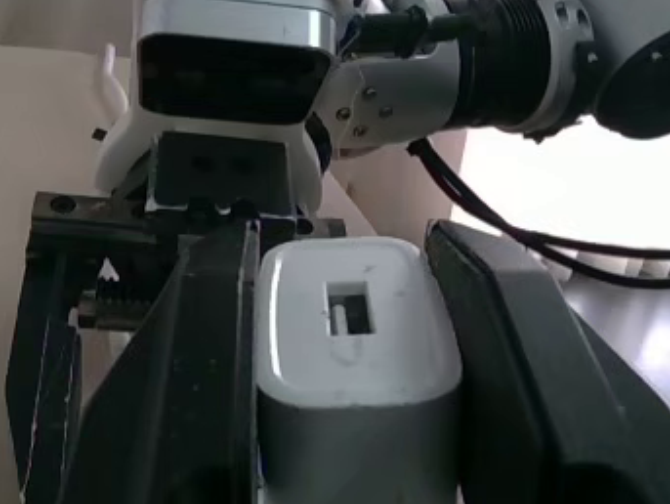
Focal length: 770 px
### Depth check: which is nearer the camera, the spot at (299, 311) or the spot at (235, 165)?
It's the spot at (299, 311).

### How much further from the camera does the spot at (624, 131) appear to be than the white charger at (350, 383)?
The gap is 10.1 inches.

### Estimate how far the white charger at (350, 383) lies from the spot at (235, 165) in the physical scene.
Just about 4.9 inches.

